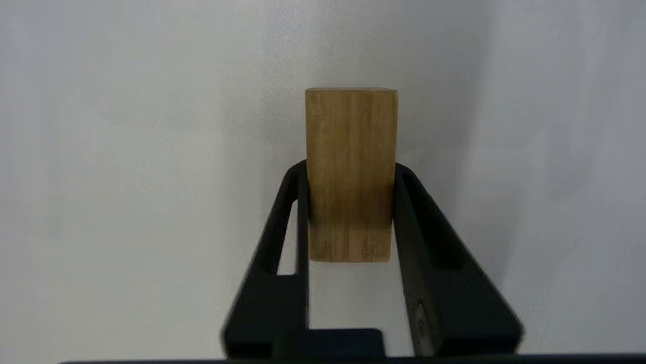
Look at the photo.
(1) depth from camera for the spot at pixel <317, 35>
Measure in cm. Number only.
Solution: 11.7
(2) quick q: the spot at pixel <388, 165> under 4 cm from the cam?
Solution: No
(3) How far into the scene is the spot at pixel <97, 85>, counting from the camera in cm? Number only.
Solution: 12.6
